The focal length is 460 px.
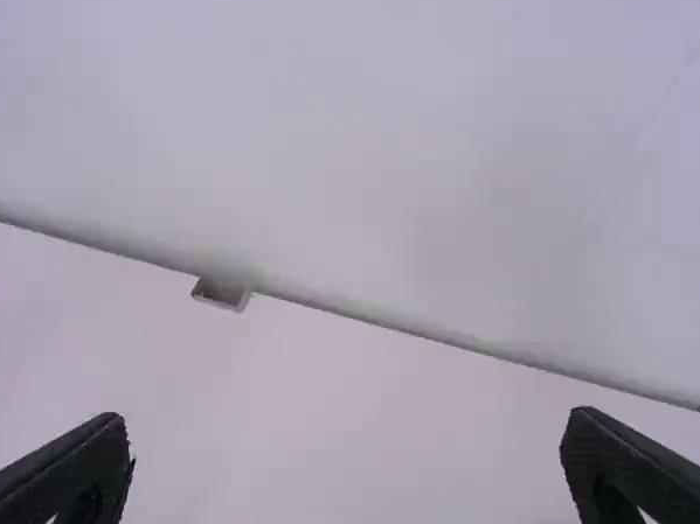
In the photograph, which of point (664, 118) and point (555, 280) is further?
point (555, 280)

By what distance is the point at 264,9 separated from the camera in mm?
318

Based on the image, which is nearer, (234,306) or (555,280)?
(555,280)

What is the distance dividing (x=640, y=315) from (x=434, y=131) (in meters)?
0.28

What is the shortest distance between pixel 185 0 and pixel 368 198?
20.9 centimetres

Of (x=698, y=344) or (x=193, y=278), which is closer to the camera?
(x=698, y=344)

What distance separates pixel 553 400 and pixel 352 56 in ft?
1.32

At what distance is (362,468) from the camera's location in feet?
1.39

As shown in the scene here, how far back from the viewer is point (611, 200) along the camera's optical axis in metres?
0.36

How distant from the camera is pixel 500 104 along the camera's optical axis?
324mm

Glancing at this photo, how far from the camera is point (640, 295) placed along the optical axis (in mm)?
420

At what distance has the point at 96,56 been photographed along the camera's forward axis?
1.244 feet

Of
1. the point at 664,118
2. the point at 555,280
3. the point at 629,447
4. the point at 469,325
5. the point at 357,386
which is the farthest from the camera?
the point at 469,325

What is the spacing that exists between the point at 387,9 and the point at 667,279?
0.33 meters

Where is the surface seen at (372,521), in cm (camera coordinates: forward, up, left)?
(39.6, -22.7, -1.9)

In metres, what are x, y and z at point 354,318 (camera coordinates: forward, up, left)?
(0.553, -0.068, -0.005)

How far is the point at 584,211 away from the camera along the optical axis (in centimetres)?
37.1

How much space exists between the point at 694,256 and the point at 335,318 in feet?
1.12

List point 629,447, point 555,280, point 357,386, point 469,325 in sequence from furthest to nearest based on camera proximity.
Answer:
1. point 469,325
2. point 357,386
3. point 555,280
4. point 629,447

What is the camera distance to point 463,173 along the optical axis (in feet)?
1.22

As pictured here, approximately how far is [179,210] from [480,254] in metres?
0.32

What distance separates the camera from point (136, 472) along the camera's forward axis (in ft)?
1.30

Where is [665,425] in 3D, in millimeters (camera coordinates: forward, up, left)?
(487, -175, -338)
